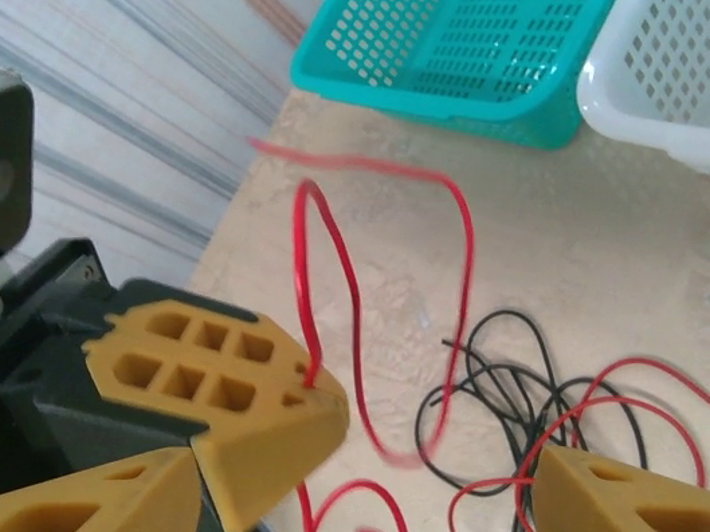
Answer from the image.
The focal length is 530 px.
(1) How far are pixel (337, 389) and pixel (361, 20) from each other in inches? Round it. Tell me briefly.
Solution: I get 17 inches.
(2) Depth estimate for pixel (659, 378), please. [inches] Round it. Tell me briefly.
Solution: It's about 12 inches away.
(3) Give the depth of pixel (337, 389) relative to the camera. [inches] Round it. Tell me briefly.
Solution: About 5 inches.
